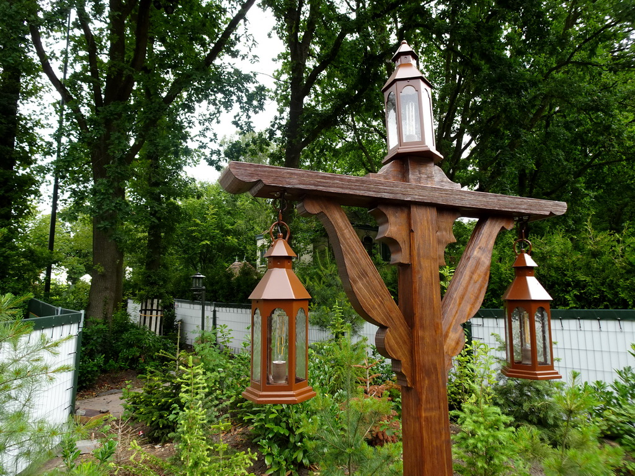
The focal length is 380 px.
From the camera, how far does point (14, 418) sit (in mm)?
2021

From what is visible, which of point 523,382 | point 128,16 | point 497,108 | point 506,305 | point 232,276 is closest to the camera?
point 506,305

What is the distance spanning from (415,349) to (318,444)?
4.00 ft

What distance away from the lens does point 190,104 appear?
944 centimetres

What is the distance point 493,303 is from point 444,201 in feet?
20.0

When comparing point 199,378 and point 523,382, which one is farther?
point 523,382

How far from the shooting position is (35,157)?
40.8ft

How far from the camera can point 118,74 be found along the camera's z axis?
9680 millimetres

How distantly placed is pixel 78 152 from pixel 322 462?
28.6ft

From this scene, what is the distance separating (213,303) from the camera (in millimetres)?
12102

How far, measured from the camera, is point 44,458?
2.11m

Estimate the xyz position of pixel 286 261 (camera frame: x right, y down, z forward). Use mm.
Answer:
(-156, 119, 1919)

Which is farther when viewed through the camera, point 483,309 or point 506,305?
point 483,309

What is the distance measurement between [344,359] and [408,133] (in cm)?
195

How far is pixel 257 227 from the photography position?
26.6 meters

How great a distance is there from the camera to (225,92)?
9.73 meters

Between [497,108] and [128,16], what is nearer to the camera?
[497,108]

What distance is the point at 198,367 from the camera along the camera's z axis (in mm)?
3758

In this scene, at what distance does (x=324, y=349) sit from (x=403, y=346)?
351cm

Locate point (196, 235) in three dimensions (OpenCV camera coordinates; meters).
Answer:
(-7.41, -0.17, 23.52)

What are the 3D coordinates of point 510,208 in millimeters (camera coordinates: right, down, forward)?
(1197, -183, 2383)

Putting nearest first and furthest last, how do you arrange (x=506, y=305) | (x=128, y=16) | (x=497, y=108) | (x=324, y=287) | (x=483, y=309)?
1. (x=506, y=305)
2. (x=483, y=309)
3. (x=324, y=287)
4. (x=497, y=108)
5. (x=128, y=16)

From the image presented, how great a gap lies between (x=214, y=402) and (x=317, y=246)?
45.8ft
